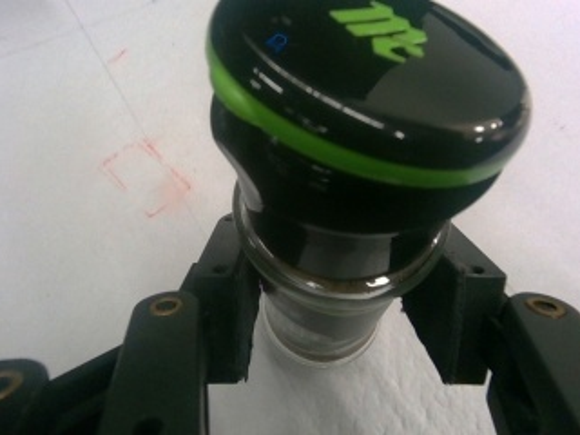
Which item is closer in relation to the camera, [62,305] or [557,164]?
[62,305]

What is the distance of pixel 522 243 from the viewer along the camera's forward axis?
16.6 cm

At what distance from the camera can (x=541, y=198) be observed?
177mm

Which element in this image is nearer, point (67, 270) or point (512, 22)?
point (67, 270)

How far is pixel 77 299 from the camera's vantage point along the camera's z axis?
0.526ft

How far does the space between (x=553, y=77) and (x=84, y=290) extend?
0.261m

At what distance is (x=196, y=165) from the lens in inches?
7.60

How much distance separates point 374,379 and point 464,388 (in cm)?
3.2

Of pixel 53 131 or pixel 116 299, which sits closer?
pixel 116 299

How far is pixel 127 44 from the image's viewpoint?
0.791 feet

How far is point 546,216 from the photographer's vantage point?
17.2cm

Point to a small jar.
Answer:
[347,182]

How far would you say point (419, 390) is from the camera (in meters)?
0.139

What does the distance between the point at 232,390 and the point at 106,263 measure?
7.7cm

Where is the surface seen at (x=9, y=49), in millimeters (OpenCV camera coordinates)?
(-172, -103, 242)

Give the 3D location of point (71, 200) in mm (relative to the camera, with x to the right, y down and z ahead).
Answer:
(-102, -8, 185)

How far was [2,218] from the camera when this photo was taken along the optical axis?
18.1 centimetres

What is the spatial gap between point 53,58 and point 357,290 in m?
0.253
